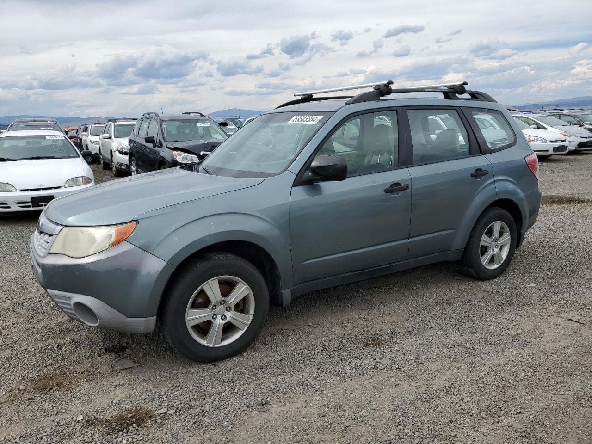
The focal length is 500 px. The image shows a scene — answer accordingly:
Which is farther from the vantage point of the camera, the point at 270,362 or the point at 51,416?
the point at 270,362

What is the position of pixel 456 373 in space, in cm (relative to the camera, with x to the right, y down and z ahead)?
(106, 100, 329)

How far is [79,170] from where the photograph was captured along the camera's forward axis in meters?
8.67

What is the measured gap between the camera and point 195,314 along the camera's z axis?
131 inches

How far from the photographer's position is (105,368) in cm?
345

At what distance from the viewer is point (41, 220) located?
12.0ft

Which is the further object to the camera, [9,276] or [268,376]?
[9,276]

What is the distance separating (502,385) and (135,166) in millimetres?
10433

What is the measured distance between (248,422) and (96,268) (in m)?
1.31

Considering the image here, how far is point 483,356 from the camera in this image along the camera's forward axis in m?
3.50

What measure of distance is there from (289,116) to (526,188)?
8.34ft

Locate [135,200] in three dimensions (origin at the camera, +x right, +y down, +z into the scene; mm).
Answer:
(-1097, -147, 3408)

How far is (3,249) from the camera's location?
22.1ft

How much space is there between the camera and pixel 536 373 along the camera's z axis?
3.26 m

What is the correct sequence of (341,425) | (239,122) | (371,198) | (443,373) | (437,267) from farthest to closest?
1. (239,122)
2. (437,267)
3. (371,198)
4. (443,373)
5. (341,425)

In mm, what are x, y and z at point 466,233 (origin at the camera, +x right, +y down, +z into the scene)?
(1592, 106, 4664)

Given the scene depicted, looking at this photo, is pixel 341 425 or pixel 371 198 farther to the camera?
pixel 371 198

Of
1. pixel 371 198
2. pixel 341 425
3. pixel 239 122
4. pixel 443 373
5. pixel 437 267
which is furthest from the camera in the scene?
pixel 239 122

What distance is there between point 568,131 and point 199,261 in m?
18.8

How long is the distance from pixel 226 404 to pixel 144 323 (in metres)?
0.74

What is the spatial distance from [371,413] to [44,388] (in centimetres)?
207

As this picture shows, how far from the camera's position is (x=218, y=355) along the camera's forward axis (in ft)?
11.3

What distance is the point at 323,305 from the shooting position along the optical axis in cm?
450
